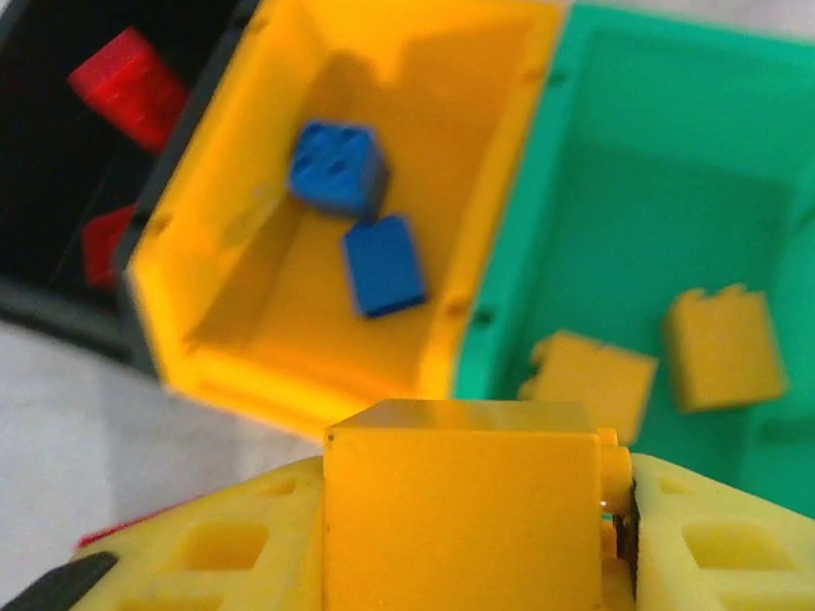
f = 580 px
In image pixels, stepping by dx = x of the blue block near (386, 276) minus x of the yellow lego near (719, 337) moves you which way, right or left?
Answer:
Left.
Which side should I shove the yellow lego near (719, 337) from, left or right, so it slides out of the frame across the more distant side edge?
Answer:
Right.
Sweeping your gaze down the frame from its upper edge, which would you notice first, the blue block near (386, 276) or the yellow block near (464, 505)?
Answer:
The blue block.
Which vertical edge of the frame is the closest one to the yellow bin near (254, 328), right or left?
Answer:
Left.
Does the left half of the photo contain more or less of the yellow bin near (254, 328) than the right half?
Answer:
More.
